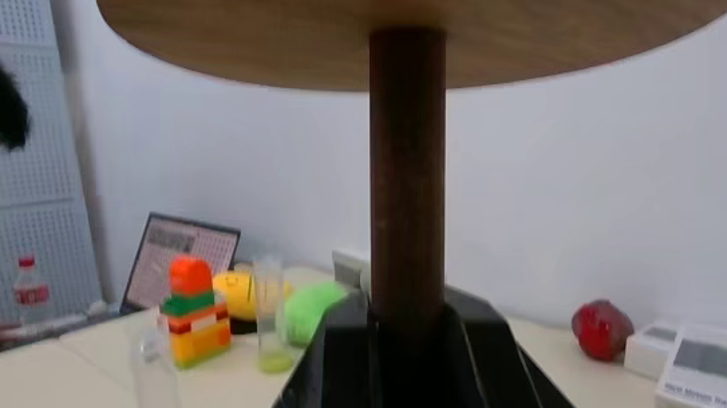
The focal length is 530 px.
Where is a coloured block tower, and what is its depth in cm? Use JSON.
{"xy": [197, 319], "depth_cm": 56.6}
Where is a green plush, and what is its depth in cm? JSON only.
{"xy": [307, 305], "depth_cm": 59.6}
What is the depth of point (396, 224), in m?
0.081
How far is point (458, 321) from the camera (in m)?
0.076
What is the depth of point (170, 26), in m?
0.082
